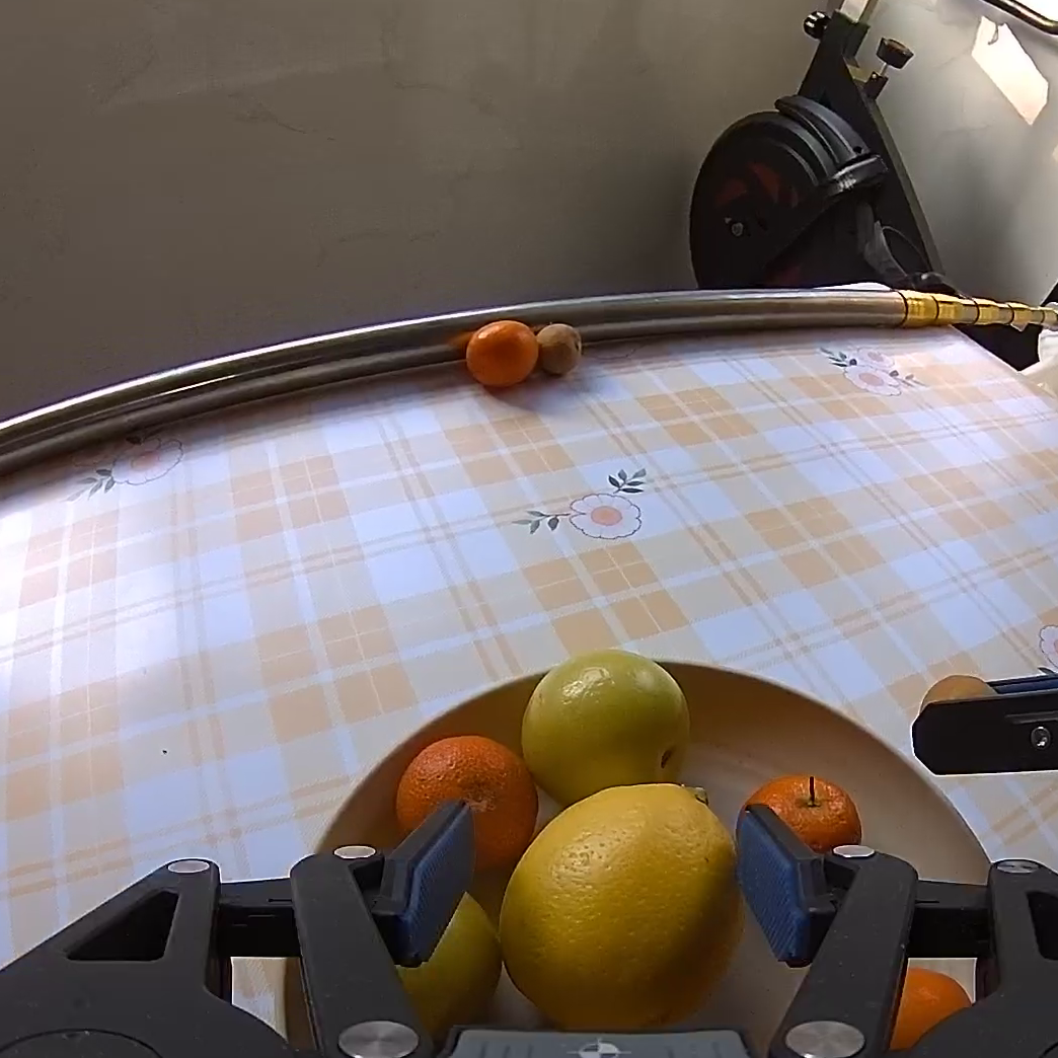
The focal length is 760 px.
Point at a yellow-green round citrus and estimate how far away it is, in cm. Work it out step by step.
Position in the image: (606, 727)
Opposite edges: (520, 743), (686, 704)
Size in pixels = sqrt((686 - 520)^2 + (743 - 704)^2) = 171 px
True size ≈ 4.6 cm
Depth = focal length * true size / size in pixels = 760 * 4.6 / 171 = 20.4 cm
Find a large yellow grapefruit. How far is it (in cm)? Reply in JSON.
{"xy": [621, 907], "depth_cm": 12.5}
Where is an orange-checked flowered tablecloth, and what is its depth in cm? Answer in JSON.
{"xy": [312, 582], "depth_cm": 27.9}
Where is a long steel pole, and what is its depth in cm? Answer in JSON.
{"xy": [718, 311], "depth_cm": 44.8}
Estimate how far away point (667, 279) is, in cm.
154.1
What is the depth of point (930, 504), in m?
0.362
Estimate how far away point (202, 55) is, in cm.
80.2
